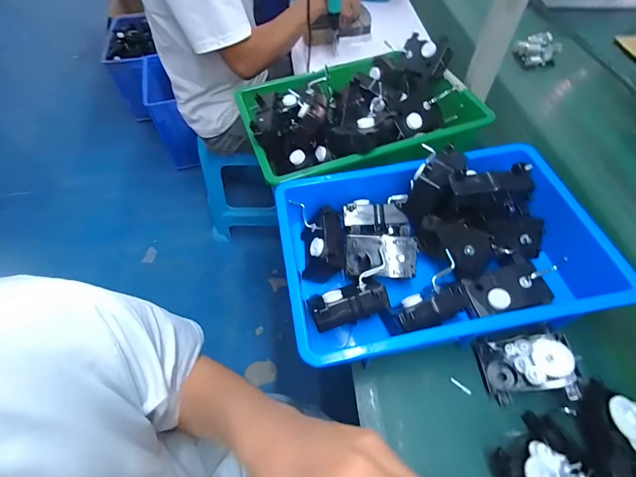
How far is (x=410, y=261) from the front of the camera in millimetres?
468

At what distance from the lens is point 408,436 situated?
400 mm

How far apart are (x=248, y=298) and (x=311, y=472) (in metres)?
1.113

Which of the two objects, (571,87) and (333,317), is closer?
(333,317)

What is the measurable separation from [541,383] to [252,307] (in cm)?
101.4

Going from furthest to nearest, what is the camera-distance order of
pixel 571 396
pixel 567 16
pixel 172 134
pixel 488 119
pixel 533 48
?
pixel 172 134
pixel 567 16
pixel 533 48
pixel 488 119
pixel 571 396

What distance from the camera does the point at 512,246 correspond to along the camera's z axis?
48.3 centimetres

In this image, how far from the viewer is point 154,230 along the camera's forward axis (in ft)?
4.916

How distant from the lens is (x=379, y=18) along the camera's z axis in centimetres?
109.8

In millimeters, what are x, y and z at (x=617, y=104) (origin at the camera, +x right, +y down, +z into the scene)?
(740, -331, 819)

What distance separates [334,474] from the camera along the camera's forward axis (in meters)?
0.198

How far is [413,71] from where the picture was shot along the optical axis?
0.684 meters

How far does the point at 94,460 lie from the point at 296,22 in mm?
863

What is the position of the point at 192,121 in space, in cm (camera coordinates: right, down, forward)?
(-36.9, -34.4, 97.2)

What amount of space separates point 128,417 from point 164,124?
59.62 inches

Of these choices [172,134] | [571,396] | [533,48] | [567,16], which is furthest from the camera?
[172,134]

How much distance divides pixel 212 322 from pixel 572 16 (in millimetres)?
1575

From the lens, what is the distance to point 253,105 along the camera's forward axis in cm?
63.1

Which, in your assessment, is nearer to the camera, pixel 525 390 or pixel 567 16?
pixel 525 390

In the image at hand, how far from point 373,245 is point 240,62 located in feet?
1.785

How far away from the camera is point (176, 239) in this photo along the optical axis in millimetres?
1458

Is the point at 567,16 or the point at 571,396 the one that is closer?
the point at 571,396

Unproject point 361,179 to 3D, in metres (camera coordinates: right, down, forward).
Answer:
(0.068, -0.092, 0.516)
